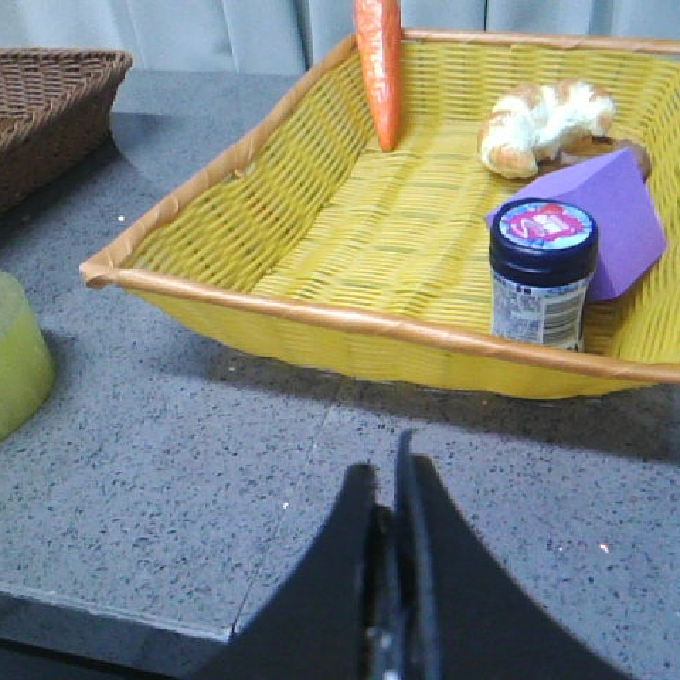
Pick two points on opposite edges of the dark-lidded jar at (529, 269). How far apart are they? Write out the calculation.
Real span ≈ 4.5 cm
Edge pixels: (490, 263), (590, 280)
Span in the image = √((590 - 490)² + (280 - 263)²) = 101 px
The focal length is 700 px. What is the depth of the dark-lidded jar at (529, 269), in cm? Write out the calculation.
Distance = focal length · real span / span in the image = 700 · 4.5 / 101 = 31.2 cm
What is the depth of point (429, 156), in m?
0.558
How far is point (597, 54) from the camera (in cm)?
56.0
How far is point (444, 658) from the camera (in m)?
0.063
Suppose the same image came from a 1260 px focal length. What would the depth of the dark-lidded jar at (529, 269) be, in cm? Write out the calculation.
Distance = focal length · real span / span in the image = 1260 · 4.5 / 101 = 56.1 cm
